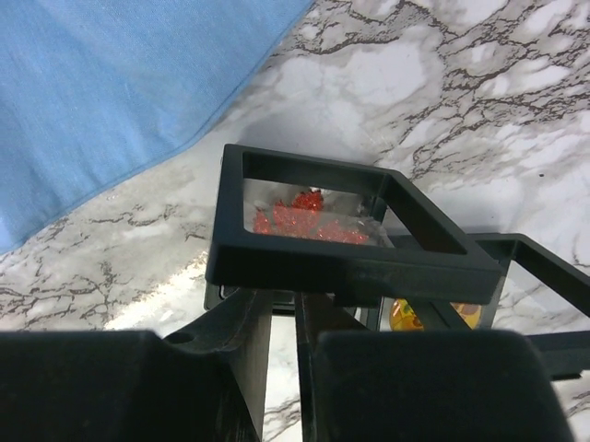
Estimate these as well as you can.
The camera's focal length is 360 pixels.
Operator: Pick the farther one: the small black square tray @ 350,267 or the orange-red brooch @ 300,221.
Robot: the orange-red brooch
Operator: What's the length of the vector from the small black square tray @ 350,267 to the orange-red brooch @ 300,221, in cm?
Robot: about 4.6 cm
Operator: depth of pixel 174,227
(in cm)
Robot: about 15.1 cm
